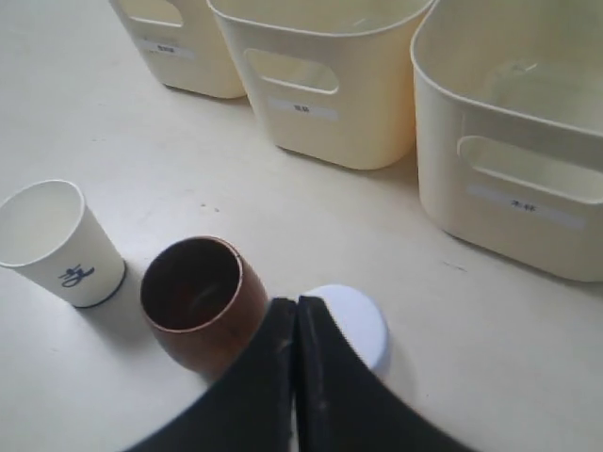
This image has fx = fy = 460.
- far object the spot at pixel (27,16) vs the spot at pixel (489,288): The spot at pixel (27,16).
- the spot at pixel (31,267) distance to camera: 31.2 centimeters.
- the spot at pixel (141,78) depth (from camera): 57.6 centimeters.
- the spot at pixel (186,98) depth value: 53.5 centimeters.
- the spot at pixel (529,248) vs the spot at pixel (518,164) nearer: The spot at pixel (529,248).
